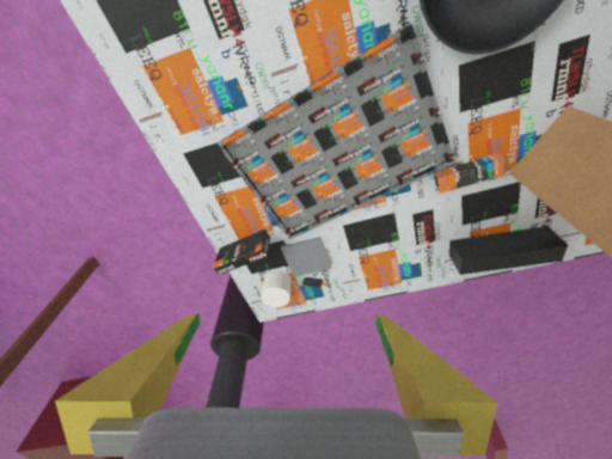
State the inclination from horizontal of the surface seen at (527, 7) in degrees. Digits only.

43

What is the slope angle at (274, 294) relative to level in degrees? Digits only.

2

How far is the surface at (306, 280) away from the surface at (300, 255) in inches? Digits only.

2.0

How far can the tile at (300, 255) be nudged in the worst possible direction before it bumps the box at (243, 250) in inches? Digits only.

0.9

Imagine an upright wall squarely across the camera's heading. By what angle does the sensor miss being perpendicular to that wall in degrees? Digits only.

36

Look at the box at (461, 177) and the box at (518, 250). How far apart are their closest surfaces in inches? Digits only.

3.6

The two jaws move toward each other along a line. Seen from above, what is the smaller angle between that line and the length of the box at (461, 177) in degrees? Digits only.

21

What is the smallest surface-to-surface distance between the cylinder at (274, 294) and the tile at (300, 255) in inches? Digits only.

0.3

